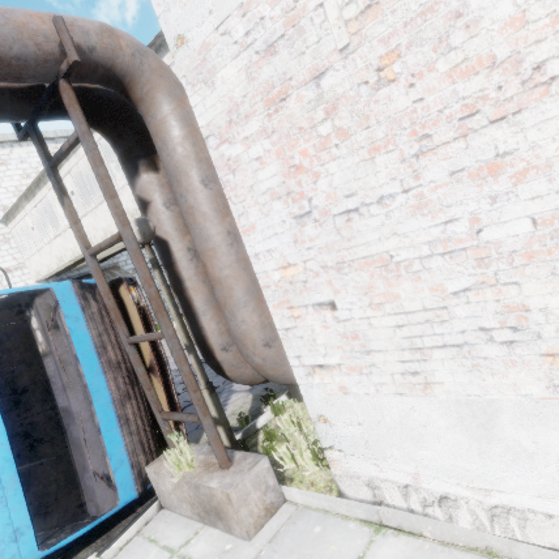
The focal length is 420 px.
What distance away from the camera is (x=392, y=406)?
3387 mm

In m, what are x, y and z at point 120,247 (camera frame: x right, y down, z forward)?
(-6.95, -1.38, 18.89)

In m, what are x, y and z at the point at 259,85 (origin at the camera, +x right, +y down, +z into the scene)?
(-0.14, -1.47, 3.24)

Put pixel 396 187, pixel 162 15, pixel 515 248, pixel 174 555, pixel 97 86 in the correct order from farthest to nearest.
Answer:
1. pixel 97 86
2. pixel 174 555
3. pixel 162 15
4. pixel 396 187
5. pixel 515 248

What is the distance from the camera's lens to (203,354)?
18.5 feet

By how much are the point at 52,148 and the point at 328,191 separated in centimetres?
2291

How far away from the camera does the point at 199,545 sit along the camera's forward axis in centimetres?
436

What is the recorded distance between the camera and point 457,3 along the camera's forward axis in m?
2.22

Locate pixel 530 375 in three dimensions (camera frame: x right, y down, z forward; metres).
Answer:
(1.61, 0.61, 2.57)

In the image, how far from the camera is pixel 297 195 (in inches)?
131

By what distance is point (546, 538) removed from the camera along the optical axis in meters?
2.85

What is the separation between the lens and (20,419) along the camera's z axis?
6.01 m

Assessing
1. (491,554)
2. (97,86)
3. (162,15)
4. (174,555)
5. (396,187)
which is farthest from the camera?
(97,86)

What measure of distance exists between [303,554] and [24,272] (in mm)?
20407

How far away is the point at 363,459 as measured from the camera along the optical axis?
12.5ft

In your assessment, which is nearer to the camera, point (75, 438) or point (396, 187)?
point (396, 187)

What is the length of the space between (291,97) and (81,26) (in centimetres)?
238

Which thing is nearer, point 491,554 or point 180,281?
point 491,554

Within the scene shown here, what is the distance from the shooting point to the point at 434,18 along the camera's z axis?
2319 mm

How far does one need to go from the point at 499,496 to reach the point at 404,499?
90 centimetres

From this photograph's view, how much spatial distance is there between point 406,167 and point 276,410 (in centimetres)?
499

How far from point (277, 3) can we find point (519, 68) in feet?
5.49

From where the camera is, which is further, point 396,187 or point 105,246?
point 105,246
